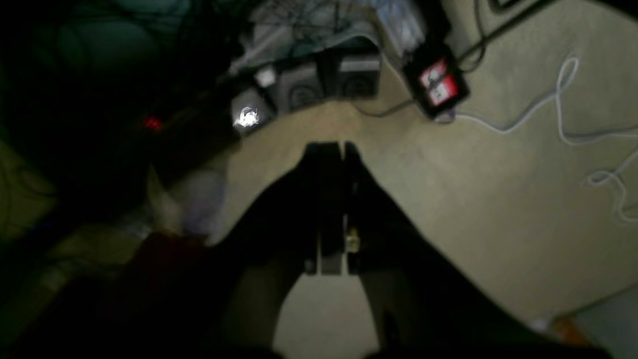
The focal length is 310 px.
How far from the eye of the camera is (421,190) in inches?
14.42

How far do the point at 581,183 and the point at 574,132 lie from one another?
8.5 centimetres

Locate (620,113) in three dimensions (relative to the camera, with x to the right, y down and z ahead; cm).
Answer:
(33.8, -7.4, 33.2)

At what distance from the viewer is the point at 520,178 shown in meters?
0.37

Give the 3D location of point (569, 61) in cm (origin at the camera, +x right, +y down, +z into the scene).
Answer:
(24.9, -11.8, 29.8)

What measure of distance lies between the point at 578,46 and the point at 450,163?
162mm

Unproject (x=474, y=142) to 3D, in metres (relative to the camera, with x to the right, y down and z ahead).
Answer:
(0.173, -0.042, 0.338)

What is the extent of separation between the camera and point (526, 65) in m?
0.30

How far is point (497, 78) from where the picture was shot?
30.7 cm

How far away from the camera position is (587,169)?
1.224 ft

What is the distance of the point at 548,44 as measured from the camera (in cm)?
28.9

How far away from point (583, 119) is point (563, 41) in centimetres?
10.1

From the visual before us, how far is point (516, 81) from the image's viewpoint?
308 mm

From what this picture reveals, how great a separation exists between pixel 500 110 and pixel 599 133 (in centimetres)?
13.5

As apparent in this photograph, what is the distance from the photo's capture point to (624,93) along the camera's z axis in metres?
0.32

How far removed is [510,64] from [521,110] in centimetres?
5.4

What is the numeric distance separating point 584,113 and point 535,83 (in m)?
0.08

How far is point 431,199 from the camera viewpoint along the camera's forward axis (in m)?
0.37
